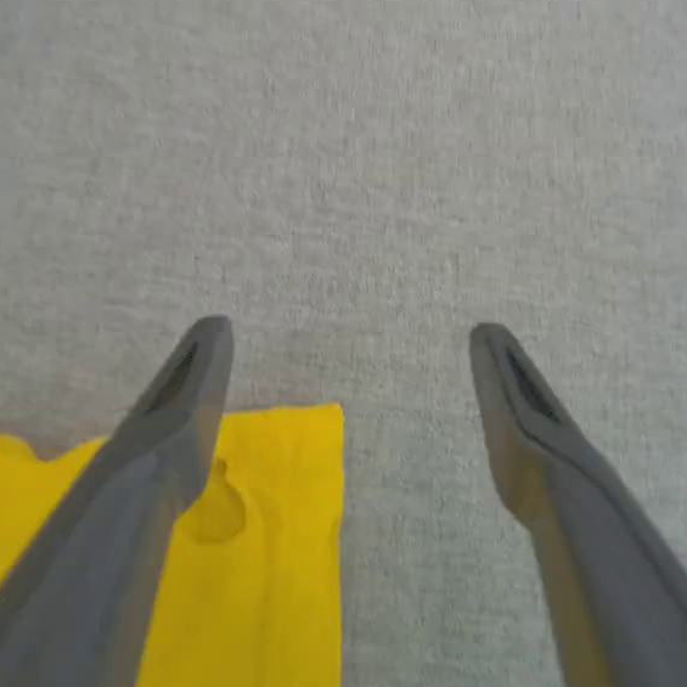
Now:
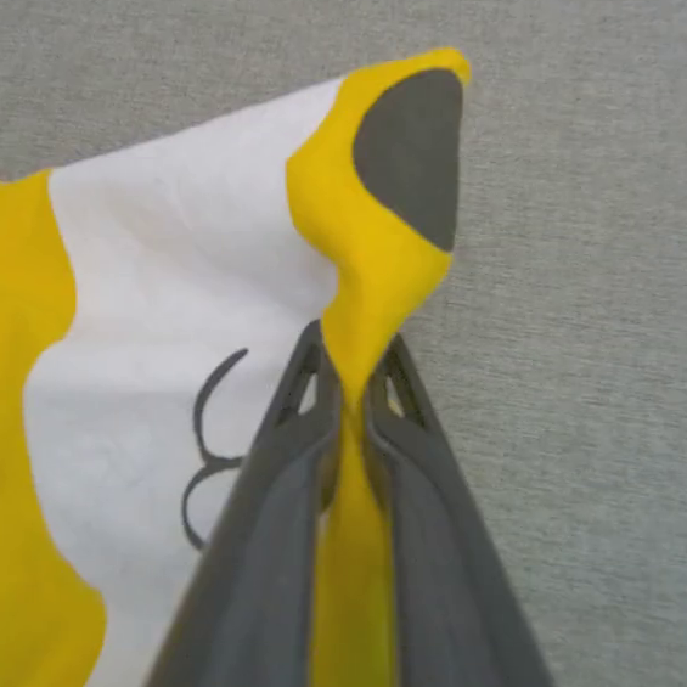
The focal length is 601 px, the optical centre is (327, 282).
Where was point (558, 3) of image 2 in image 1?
[235, 308]
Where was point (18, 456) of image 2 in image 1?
out of view
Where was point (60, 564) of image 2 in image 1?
out of view
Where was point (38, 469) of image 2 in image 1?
out of view
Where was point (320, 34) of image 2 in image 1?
out of view
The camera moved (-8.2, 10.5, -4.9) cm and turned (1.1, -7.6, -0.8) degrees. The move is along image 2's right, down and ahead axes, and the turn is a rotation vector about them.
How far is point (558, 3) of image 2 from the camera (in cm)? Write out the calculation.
Match in image 1: (235, 308)
Lens distortion: small
Without the rotation = (235, 308) rotated by (-1.1, 7.6, 0.8) degrees = (315, 319)
Shift in y = 319 - 3 = 316 px
Pixels from centre = 319 - 282 = 37 px
Depth = (focal length * move down - pixels from centre * move ahead) / shift = (601 * 10.5 - 37 * (-4.9)) / 316 = (6310.5 - (-181.3)) / 316 = 6491.8 / 316 = 20.5 cm
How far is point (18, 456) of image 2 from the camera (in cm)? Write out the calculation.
Match in image 1: out of view, so can't triangulate
Estimated depth: about 15.1 cm
